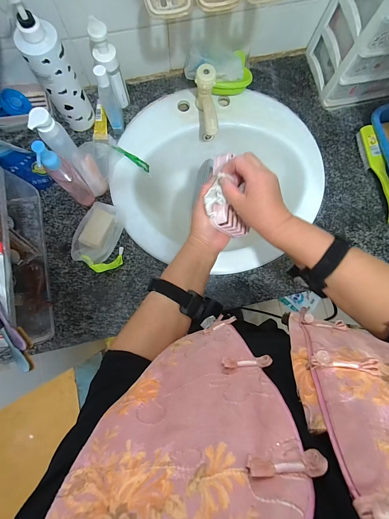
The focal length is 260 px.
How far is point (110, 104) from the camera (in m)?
0.533
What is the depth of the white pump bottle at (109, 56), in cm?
53.5
